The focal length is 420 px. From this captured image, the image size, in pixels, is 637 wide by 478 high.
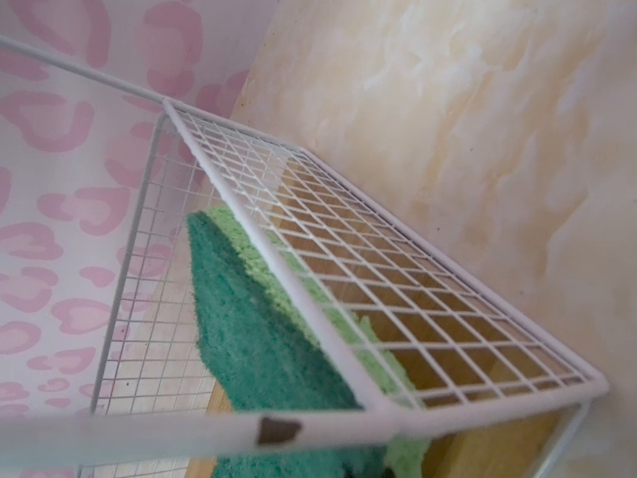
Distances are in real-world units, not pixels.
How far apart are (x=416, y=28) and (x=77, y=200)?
38.9cm

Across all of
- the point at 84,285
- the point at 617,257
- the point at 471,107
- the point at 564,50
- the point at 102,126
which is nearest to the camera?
the point at 617,257

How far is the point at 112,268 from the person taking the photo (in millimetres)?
525

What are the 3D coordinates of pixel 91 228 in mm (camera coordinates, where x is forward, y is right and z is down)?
(478, -239, -9)

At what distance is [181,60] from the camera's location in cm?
37.7

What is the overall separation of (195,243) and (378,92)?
11.1 cm

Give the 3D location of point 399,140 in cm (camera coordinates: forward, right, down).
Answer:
(18.9, 3.8, -4.2)

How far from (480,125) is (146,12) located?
301mm

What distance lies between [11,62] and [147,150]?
113 mm

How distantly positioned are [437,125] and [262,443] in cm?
14.9

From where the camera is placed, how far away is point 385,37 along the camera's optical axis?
0.209 metres

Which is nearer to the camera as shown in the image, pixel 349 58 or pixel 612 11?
pixel 612 11

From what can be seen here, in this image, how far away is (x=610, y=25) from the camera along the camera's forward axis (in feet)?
0.384

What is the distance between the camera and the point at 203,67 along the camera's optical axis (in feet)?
1.263

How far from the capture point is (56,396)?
0.680 m

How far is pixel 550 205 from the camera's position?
0.124 m

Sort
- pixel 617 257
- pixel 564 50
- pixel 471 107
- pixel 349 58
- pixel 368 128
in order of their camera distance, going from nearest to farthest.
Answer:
1. pixel 617 257
2. pixel 564 50
3. pixel 471 107
4. pixel 368 128
5. pixel 349 58

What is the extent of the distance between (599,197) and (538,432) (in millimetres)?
65

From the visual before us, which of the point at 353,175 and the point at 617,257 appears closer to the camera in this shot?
the point at 617,257

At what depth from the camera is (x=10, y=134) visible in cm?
39.0

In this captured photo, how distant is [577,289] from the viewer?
0.372ft

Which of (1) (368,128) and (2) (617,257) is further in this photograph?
(1) (368,128)

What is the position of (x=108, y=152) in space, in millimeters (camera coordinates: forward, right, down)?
(421, -194, -75)
